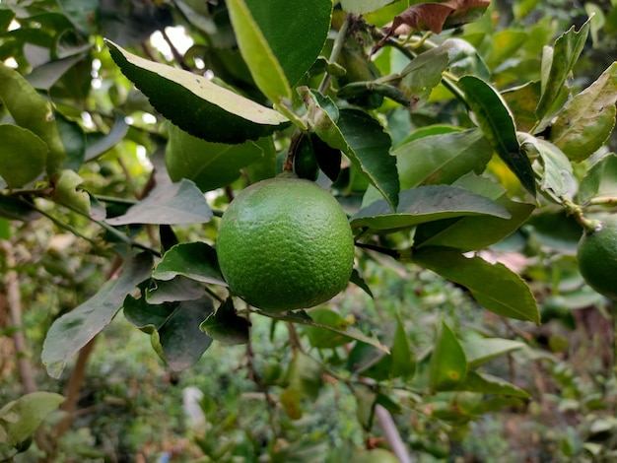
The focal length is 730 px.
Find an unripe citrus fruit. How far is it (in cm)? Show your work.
Position in the image: (285, 245)
Endpoints: (220, 226), (352, 265)
Size in pixels = √((352 - 220)² + (265 - 226)²) = 138 px
Real size ≈ 6.1 cm
Depth = focal length × real size / size in pixels = 730 × 6.1 / 138 = 32.3 cm
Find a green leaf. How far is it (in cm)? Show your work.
Position in the image: (197, 101)
Endpoints: (106, 42), (270, 133)
Size in pixels = √((270 - 106)² + (133 - 42)²) = 188 px
Real size ≈ 8.0 cm
Depth = focal length × real size / size in pixels = 730 × 8.0 / 188 = 31.1 cm
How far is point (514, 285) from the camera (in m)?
0.381
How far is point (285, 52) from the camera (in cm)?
30.9
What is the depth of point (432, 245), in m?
0.389
